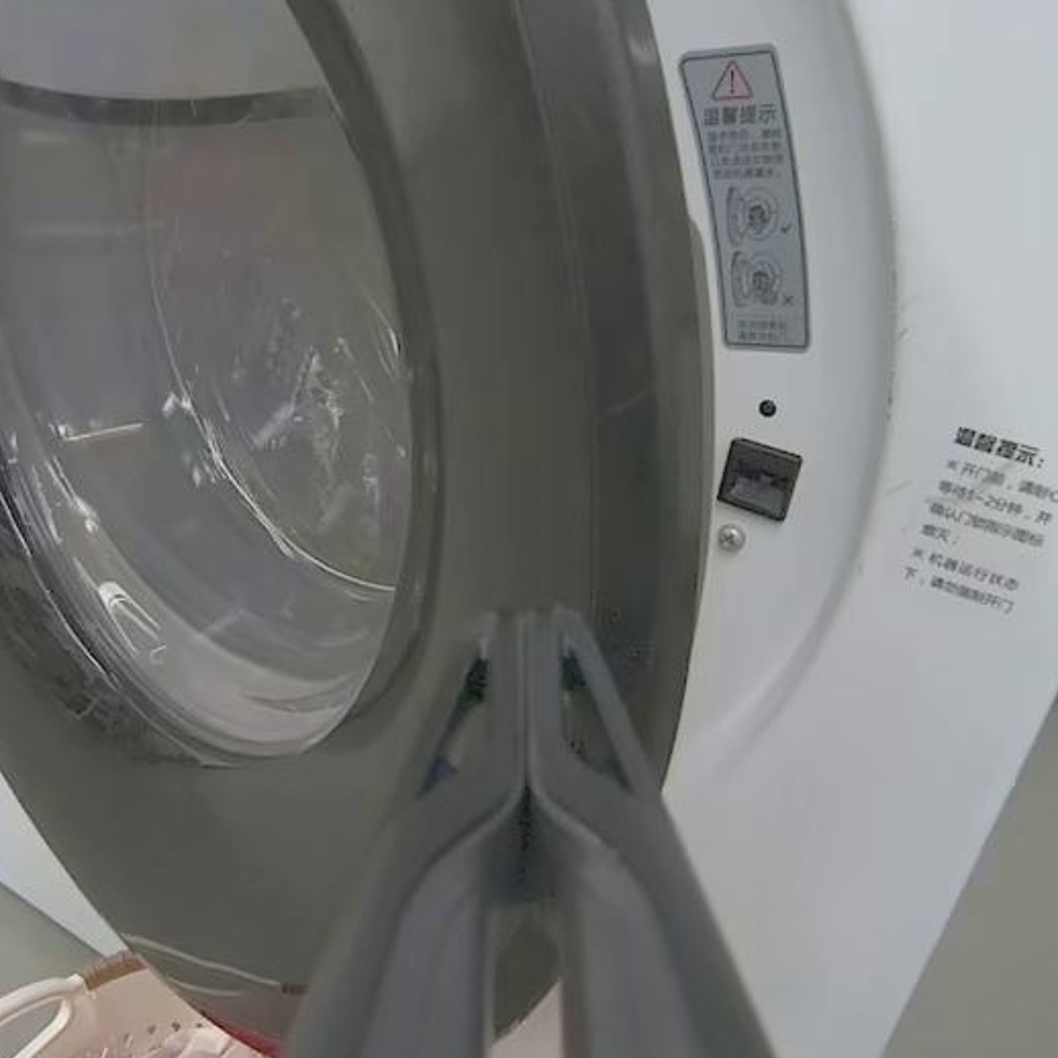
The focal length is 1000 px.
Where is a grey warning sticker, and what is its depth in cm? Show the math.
Location: (732, 80)
Edge pixels: (728, 50), (776, 349)
Size in the image = sqrt((776 - 728)**2 + (349 - 50)**2) = 303 px
Physical size ~ 8.4 cm
Distance from the camera = focal length * physical size / size in the image = 1000 * 8.4 / 303 = 27.7 cm
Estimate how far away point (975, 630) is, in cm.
28.1
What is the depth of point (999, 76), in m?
0.231
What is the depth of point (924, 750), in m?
0.303
